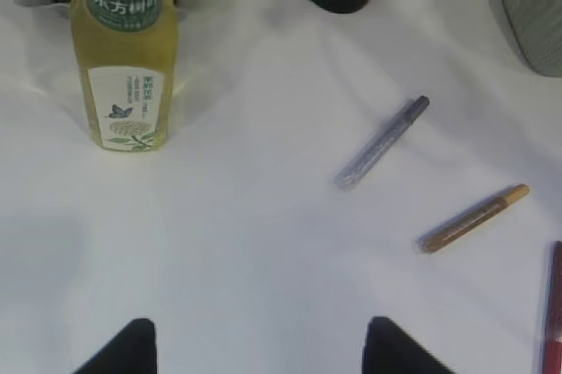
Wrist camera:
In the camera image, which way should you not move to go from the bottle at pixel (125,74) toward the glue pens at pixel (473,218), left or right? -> Left
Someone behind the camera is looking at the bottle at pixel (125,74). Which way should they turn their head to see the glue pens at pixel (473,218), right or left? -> Right
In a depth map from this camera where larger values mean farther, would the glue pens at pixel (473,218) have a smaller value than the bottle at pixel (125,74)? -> No
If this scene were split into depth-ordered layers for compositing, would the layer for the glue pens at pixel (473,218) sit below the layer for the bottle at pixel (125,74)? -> Yes
